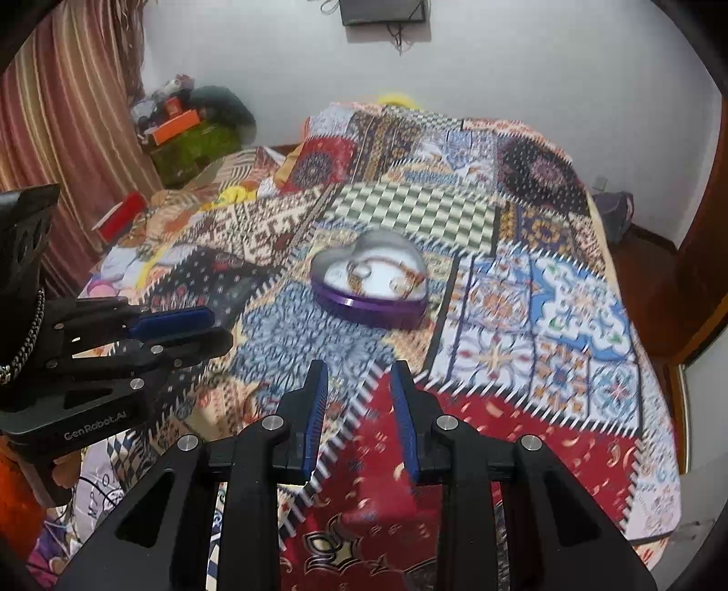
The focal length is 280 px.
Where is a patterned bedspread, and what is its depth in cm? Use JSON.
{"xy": [527, 341], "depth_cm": 20.0}
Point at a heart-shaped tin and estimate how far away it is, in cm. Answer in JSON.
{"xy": [372, 282], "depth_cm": 23.4}
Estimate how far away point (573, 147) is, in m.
0.981
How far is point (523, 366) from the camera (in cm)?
17.9
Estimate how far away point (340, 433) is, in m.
0.157
